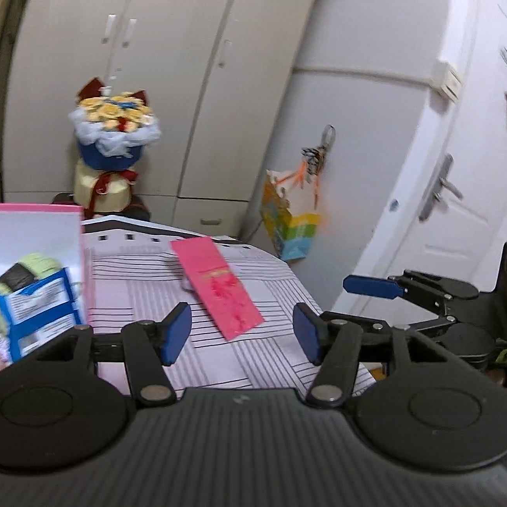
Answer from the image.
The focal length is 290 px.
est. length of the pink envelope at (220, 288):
17.8 centimetres
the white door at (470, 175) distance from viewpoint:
74.6 centimetres
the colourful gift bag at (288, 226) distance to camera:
87.4 centimetres
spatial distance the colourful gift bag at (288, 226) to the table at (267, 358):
54.1 centimetres
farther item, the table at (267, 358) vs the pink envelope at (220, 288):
the pink envelope
